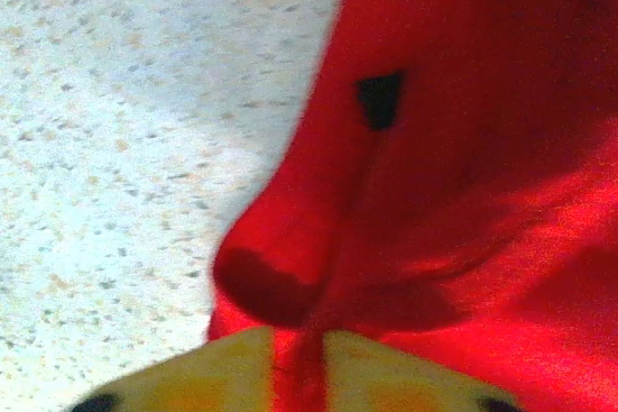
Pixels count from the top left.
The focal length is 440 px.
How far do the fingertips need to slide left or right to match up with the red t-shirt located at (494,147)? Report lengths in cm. 5.6cm to the right
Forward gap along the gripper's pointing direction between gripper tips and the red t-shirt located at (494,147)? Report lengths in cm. 5.0cm
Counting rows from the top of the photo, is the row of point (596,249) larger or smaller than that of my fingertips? smaller
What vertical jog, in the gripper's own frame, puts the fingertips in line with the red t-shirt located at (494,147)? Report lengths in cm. 2.7cm up
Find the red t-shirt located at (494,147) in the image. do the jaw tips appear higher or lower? lower
